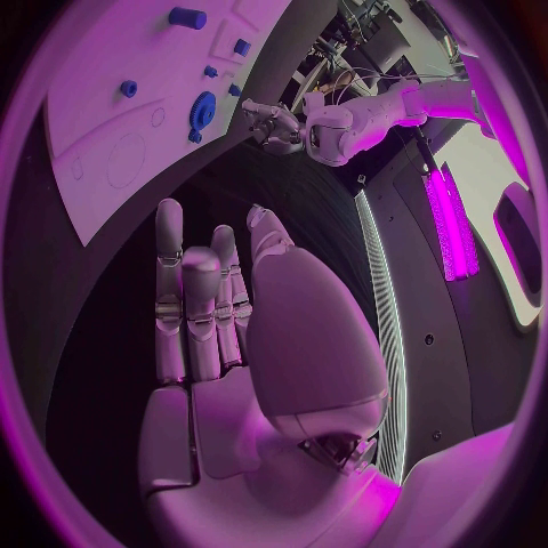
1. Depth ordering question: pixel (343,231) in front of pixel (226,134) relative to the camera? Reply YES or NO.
NO
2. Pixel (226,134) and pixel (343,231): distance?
160 cm
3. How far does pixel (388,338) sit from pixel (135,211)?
178 cm
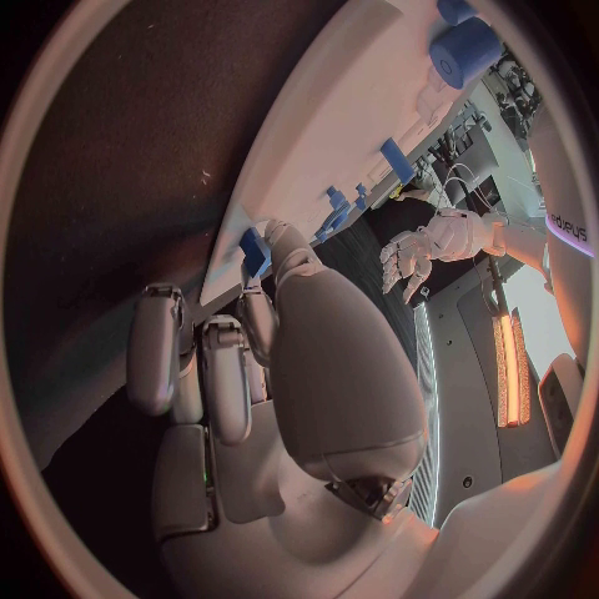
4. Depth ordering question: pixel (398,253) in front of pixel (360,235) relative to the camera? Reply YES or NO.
YES
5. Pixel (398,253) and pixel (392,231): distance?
233 cm
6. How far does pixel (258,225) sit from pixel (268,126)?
7 cm
